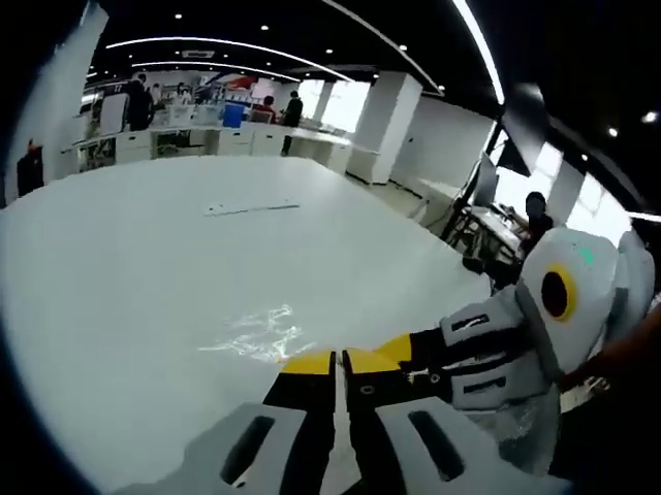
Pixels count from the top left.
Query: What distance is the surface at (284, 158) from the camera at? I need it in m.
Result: 1.119 metres.
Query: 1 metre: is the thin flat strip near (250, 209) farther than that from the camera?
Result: No.
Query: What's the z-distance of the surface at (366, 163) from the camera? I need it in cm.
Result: 402.1 centimetres.
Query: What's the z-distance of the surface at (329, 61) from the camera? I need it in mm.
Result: 3980 millimetres.
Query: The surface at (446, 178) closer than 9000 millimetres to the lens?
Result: Yes.
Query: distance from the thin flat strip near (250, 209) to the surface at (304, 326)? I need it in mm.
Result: 367 millimetres.
